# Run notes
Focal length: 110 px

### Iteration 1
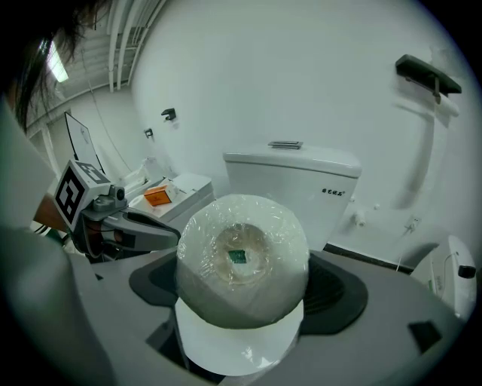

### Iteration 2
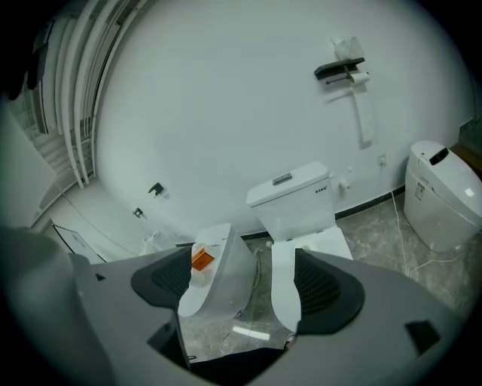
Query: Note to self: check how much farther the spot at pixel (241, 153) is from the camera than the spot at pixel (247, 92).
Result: about 22.9 centimetres
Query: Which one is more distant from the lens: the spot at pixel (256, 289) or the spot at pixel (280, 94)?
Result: the spot at pixel (256, 289)
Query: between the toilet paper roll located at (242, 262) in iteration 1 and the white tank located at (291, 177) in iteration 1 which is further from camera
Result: the white tank
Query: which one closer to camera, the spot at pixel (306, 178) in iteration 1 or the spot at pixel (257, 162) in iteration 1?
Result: the spot at pixel (306, 178) in iteration 1
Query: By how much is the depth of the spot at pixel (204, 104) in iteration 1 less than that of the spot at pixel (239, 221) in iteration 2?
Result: 45.7 centimetres
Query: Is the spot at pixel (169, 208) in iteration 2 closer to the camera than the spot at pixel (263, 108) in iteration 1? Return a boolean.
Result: false
